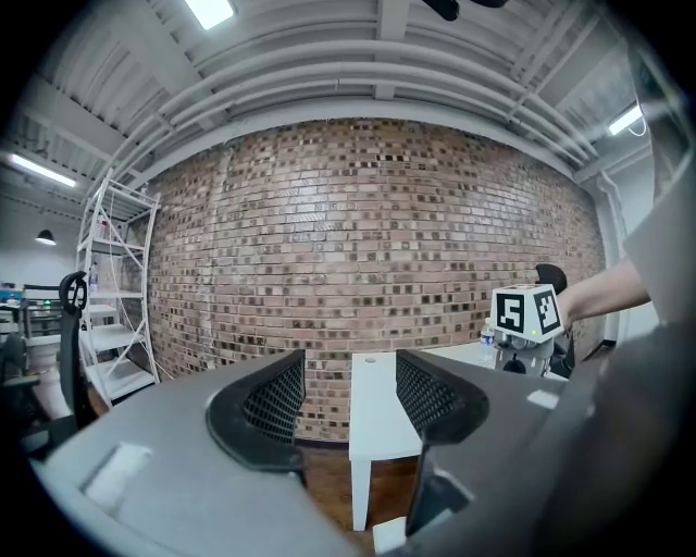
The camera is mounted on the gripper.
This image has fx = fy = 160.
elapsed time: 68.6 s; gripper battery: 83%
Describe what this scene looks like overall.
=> This is a wide, rounded view of an indoor room with a long brick wall and a pale ceiling crossed by pipes. A white table stands near the wall, with white metal shelves on the left and a person's arm reaching in from the right. Two black, grid-textured gripper fingers are open in the foreground.
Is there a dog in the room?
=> No, none is visible.
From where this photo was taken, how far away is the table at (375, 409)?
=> 407 millimeters.
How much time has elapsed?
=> 68.6 s
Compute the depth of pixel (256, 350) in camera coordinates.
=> 848 millimeters.
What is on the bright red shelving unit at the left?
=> The shelving unit at the left is white, not red, and it holds a few items such as a bottle.
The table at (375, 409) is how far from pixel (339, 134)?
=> 1476 millimeters.
